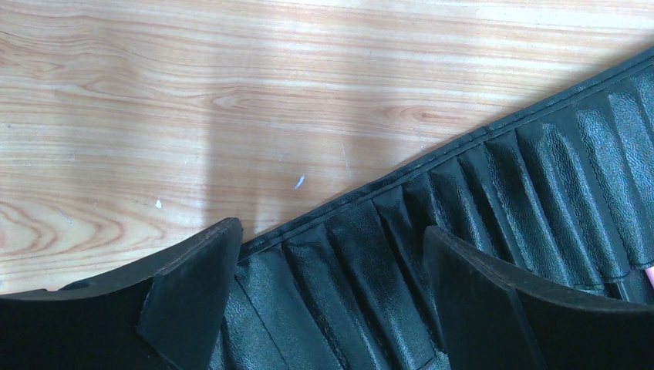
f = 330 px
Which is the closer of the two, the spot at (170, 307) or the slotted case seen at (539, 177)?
The spot at (170, 307)
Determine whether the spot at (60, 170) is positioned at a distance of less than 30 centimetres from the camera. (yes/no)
Yes
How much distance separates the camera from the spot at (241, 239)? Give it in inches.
5.9 inches
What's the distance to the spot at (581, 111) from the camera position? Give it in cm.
14.8 centimetres
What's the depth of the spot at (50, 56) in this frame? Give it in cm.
13.9 centimetres
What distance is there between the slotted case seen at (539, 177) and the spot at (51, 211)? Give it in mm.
220 millimetres
